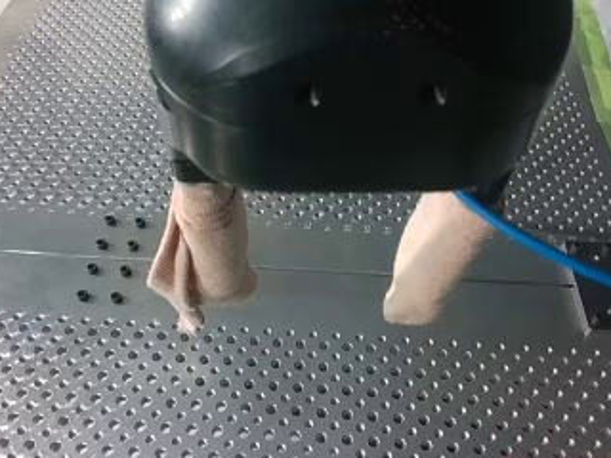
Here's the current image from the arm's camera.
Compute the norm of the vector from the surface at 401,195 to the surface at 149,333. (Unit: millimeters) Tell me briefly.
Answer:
The estimated distance from the surface at 149,333 to the surface at 401,195 is 290mm.
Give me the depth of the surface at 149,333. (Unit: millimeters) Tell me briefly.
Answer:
From the viewpoint of this photo, the surface at 149,333 is 496mm away.
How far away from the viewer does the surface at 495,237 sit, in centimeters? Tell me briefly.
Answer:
Along the camera's viewing axis, the surface at 495,237 is 57.5cm out.
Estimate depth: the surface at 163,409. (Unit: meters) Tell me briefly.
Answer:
The camera sees the surface at 163,409 at a depth of 0.452m.
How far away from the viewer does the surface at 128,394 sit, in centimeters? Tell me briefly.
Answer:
The surface at 128,394 appears at a camera distance of 45.9cm.
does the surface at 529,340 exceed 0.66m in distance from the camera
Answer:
no
